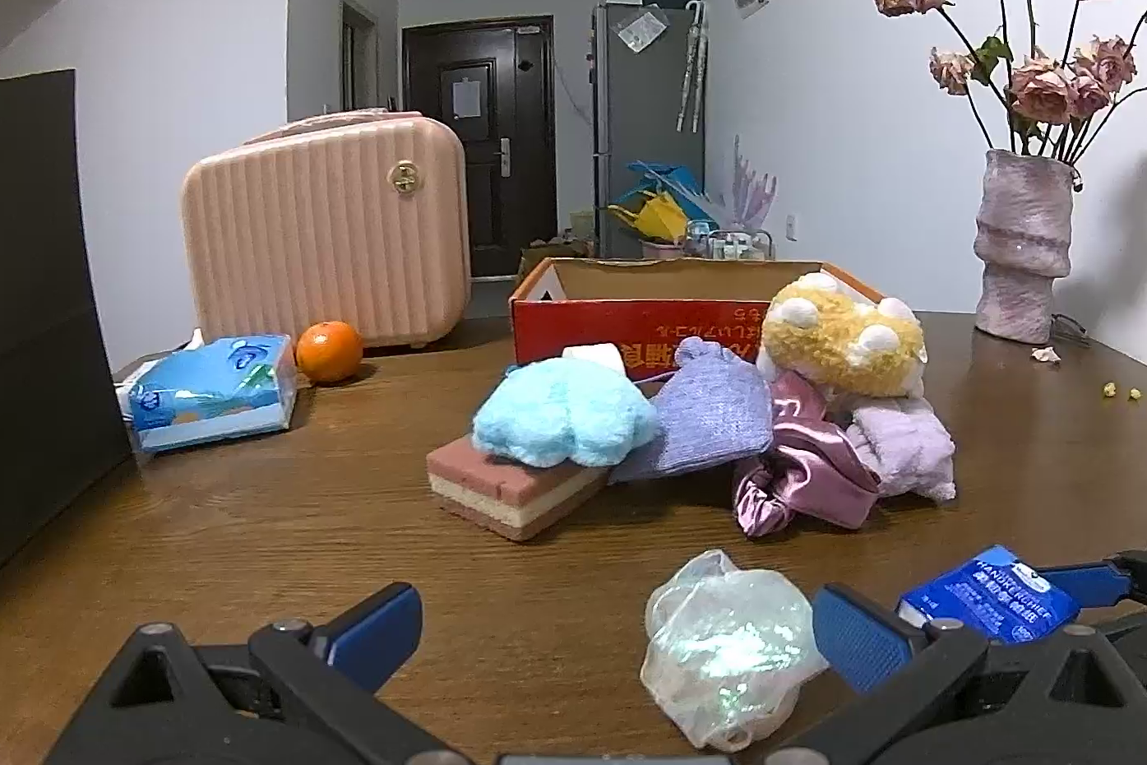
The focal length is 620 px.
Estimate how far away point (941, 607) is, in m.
0.201
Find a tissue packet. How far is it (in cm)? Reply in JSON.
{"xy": [994, 593], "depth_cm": 20.7}
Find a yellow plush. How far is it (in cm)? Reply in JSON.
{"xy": [853, 345], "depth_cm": 33.5}
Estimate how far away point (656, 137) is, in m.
2.869
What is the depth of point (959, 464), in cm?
37.4
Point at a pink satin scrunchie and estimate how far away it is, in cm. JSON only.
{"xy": [811, 470], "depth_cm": 29.7}
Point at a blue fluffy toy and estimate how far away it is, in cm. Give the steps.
Pixel: (551, 411)
Edge pixels: (478, 412), (655, 412)
Size in pixels = 655 - 478 = 177 px
Physical size: about 9.1 cm
Depth = focal length * physical size / size in pixels = 620 * 9.1 / 177 = 31.9 cm
